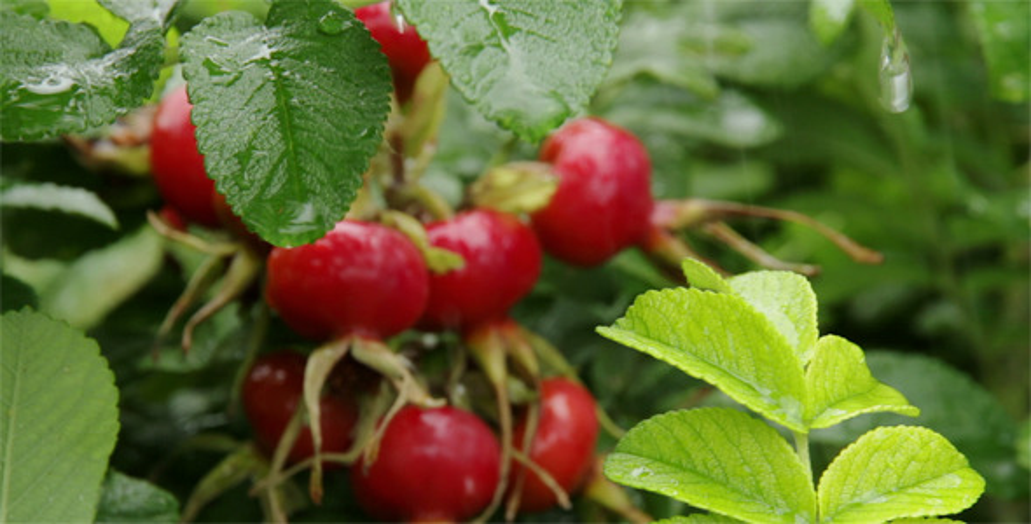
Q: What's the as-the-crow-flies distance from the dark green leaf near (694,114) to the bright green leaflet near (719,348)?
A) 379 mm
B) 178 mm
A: B
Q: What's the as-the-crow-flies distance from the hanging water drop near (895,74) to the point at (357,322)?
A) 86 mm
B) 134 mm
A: A
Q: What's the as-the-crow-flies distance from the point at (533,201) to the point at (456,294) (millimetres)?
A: 21 mm
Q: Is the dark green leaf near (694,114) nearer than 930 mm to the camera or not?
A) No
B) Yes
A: B
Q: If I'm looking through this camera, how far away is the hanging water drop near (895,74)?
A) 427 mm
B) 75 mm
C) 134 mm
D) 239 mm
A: D
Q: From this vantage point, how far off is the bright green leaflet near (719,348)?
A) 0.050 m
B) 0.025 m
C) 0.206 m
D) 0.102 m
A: C
